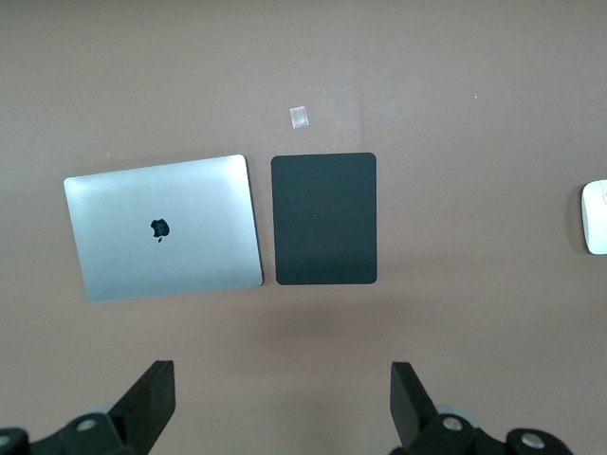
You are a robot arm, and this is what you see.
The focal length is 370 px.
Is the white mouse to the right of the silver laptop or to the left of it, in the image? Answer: right
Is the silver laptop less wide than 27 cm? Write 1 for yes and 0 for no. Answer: 1
